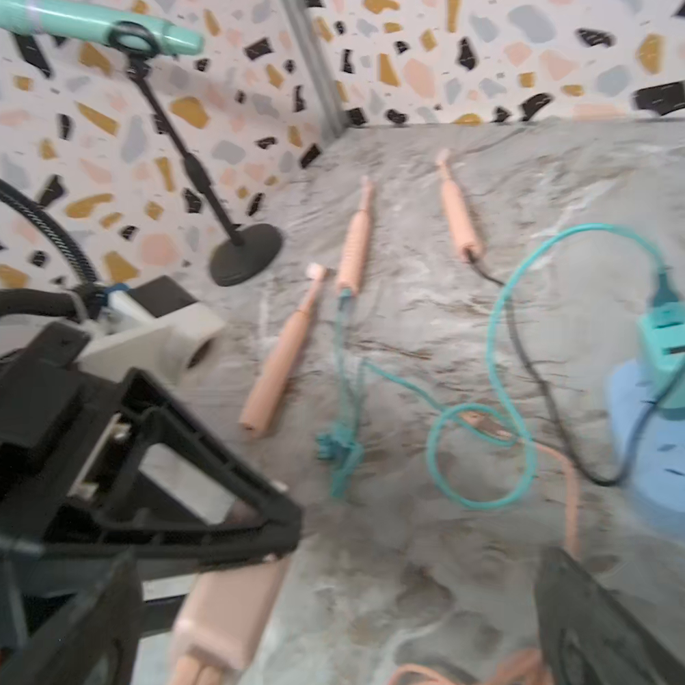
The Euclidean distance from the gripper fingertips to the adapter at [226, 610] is 2.5 in.
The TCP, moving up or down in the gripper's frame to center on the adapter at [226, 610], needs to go 1.9 in down.
